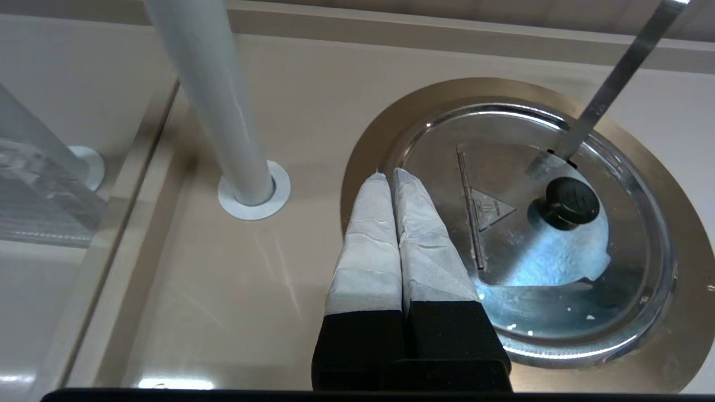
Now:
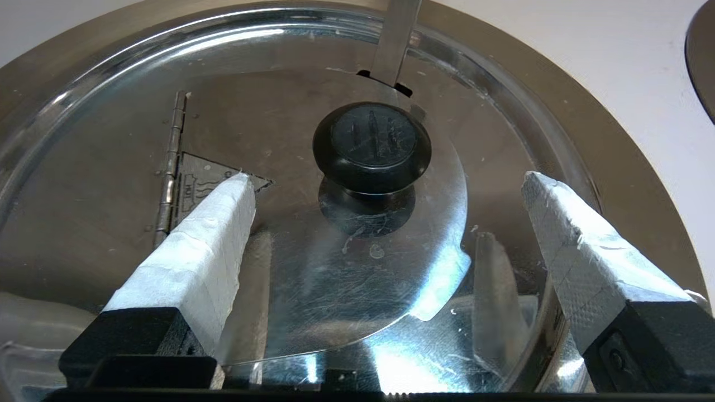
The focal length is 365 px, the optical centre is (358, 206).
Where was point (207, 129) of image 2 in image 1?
[479, 175]
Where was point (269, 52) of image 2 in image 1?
[497, 130]
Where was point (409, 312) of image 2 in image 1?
[585, 276]
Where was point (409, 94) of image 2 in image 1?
[575, 167]
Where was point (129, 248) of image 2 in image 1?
[460, 231]
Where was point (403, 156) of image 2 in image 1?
[589, 208]
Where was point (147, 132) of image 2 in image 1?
[450, 173]
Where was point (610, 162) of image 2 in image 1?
[683, 220]
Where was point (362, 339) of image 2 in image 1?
[563, 284]
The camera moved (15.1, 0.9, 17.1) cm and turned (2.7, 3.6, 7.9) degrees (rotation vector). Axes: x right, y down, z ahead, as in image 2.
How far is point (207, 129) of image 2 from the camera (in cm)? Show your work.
Same point in image 1: (479, 175)
Lens distortion: small
Corrected for the turn = (479, 175) rotated by (-2.7, -3.6, -7.9) degrees = (450, 178)
Disparity in x = 450 - 207 = 243 px
Pixels from centre = 450 - 358 = 92 px
Depth = (focal length * move right - pixels from centre * move ahead) / disparity = (365 * 15.1 - 92 * 17.1) / 243 = (5511.5 - 1573.2) / 243 = 3938.3 / 243 = 16.2 cm
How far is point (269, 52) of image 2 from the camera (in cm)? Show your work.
Same point in image 1: (497, 130)
Lens distortion: small
Corrected for the turn = (497, 130) rotated by (-2.7, -3.6, -7.9) degrees = (460, 133)
Disparity in x = 460 - 269 = 191 px
Pixels from centre = 460 - 358 = 102 px
Depth = (focal length * move right - pixels from centre * move ahead) / disparity = (365 * 15.1 - 102 * 17.1) / 191 = (5511.5 - 1744.2) / 191 = 3767.3 / 191 = 19.7 cm
